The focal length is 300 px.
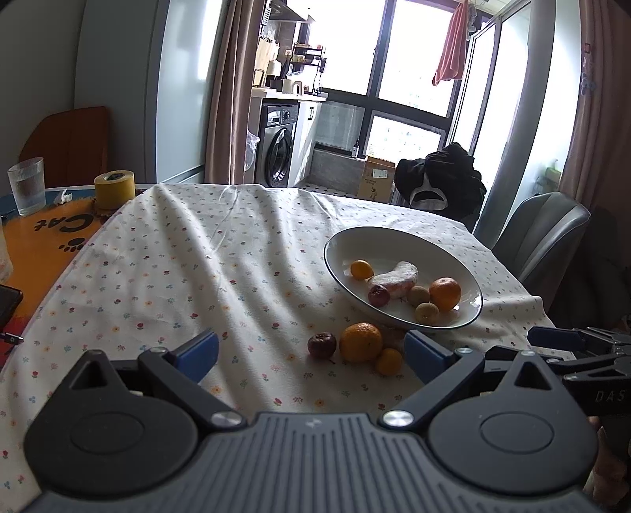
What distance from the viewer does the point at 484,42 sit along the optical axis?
5.020 feet

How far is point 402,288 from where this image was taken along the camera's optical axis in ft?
1.095

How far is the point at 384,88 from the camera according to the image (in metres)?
2.417

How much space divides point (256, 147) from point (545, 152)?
160.9 cm

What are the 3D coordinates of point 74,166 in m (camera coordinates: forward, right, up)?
(0.740, -0.839, 0.340)

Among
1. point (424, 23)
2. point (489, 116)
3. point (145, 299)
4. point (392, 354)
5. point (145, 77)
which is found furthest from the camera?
point (424, 23)

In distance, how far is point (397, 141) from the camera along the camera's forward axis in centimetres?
268.3

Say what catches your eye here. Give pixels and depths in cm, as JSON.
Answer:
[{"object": "small kumquat-like fruit", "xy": [389, 361], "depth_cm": 24.3}, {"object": "cloth", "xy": [282, 329], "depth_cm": 27.7}, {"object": "mandarin", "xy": [361, 342], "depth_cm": 24.4}]

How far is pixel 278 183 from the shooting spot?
2.126 meters

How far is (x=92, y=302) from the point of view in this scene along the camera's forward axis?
24.6 cm

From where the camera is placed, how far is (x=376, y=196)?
2.541 meters

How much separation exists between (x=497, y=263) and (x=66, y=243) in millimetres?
755

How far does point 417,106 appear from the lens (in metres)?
2.417

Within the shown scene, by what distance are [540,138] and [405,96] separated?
5.784 feet

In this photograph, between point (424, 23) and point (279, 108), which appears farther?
point (424, 23)

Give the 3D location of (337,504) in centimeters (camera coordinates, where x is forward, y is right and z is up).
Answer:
(3.6, 0.4, -4.0)

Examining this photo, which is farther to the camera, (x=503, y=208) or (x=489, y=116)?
(x=489, y=116)

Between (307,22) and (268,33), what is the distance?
39.7cm
